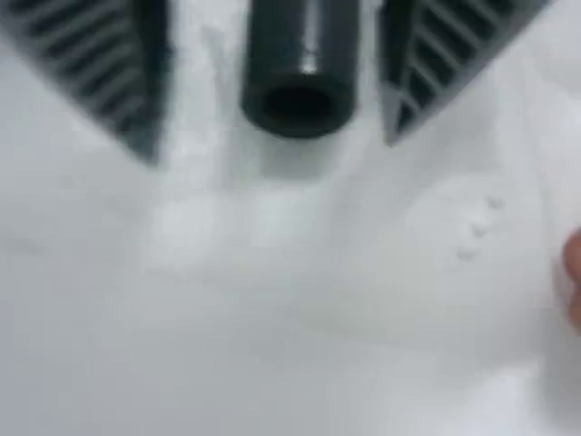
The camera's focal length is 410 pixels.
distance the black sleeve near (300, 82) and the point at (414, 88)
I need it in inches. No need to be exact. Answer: 1
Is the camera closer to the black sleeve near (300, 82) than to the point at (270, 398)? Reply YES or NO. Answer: YES
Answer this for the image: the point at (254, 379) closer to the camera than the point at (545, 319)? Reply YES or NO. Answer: NO
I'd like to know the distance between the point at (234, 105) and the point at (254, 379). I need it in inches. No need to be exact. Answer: 4
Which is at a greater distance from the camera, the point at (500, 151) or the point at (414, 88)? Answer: point at (500, 151)
